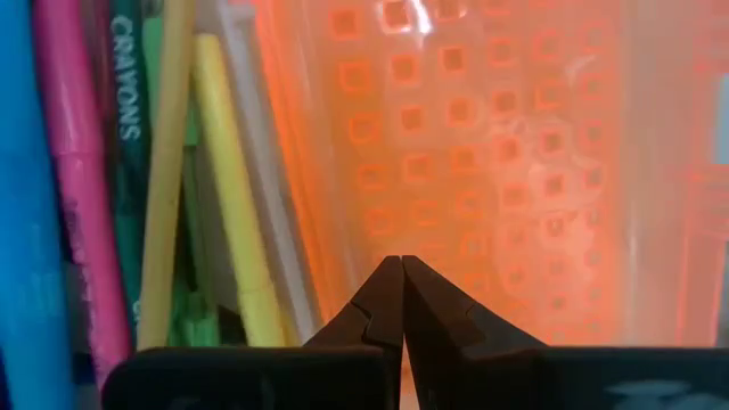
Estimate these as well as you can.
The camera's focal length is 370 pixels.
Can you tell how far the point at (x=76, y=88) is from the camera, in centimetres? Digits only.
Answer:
9.6
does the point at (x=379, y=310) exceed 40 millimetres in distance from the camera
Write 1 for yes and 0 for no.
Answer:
1
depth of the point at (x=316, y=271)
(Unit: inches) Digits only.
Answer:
5.4
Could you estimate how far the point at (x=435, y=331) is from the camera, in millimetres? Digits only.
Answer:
70
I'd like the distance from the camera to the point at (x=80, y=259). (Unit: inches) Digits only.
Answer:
4.1
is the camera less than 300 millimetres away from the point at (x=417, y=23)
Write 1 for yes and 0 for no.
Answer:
1
